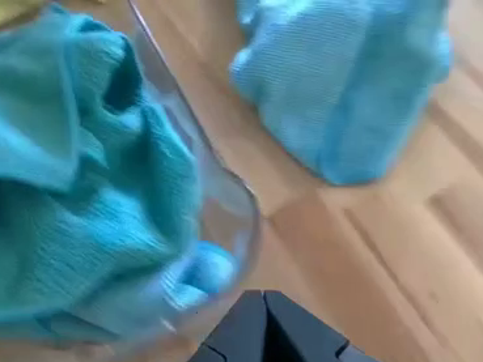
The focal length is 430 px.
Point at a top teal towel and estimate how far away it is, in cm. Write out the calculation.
Position in the image: (339, 67)
Opposite edges: (240, 92), (429, 92)
Apparent size = 429 - 240 = 189 px
Actual size ≈ 12.0 cm
Distance from the camera = focal length * actual size / apparent size = 430 * 12.0 / 189 = 27.3 cm
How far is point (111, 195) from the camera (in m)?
0.223
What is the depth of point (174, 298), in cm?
21.2
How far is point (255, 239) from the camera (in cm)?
26.5
